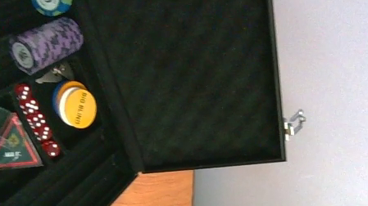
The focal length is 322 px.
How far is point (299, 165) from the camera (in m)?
0.621
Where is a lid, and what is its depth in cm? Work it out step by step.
Location: (183, 59)
Endpoints: (109, 63), (276, 48)
Apparent span = sqrt((276 - 109)**2 + (63 - 48)**2) = 168 px
Physical span ~ 19.7 cm
Depth = focal length * physical span / apparent span = 322 * 19.7 / 168 = 37.8 cm
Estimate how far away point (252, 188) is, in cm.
68.0
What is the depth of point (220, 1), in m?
0.337
